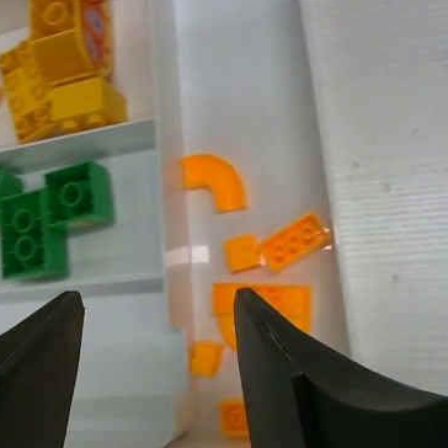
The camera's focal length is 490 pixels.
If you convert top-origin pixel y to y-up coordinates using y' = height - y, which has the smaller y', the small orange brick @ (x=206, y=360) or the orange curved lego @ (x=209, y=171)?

the small orange brick

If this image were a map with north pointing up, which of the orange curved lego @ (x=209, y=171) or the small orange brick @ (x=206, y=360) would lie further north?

the orange curved lego

